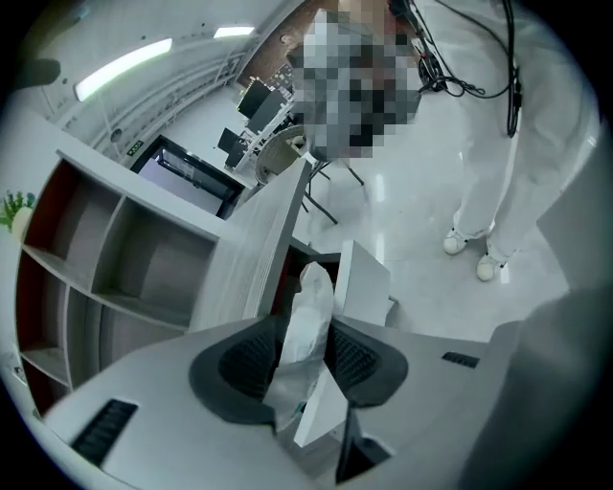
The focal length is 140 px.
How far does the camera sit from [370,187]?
111.6 cm

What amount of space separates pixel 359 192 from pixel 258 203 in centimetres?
116.9

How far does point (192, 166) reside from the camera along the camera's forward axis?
2551 millimetres

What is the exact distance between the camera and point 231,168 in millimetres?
2958

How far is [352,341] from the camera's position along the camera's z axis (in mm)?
73

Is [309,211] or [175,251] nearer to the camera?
[175,251]

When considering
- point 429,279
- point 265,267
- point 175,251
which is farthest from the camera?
point 429,279

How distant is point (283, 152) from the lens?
106.8 centimetres

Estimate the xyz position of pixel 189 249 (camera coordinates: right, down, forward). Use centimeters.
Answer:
(-38.7, 1.2, 40.5)

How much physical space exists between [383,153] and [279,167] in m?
0.99

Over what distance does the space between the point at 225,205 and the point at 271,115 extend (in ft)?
8.97

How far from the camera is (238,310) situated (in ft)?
0.40

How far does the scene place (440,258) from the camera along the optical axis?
2.012 feet

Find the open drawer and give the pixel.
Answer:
(361, 287)

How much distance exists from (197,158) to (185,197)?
1.01 meters

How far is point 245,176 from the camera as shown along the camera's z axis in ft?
10.52

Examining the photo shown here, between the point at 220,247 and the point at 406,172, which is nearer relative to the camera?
the point at 220,247

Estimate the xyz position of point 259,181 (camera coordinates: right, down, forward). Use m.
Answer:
(-0.342, -0.479, 0.990)
